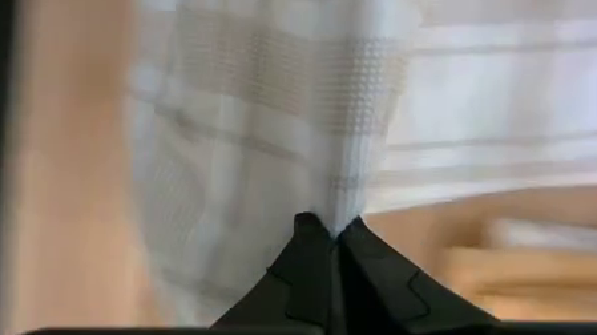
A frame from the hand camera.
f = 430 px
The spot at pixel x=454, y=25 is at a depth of 18 cm.
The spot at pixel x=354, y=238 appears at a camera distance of 9 cm.
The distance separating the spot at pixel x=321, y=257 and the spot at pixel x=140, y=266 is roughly 15 cm.
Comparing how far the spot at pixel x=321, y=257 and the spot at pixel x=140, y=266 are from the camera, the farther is the spot at pixel x=140, y=266.
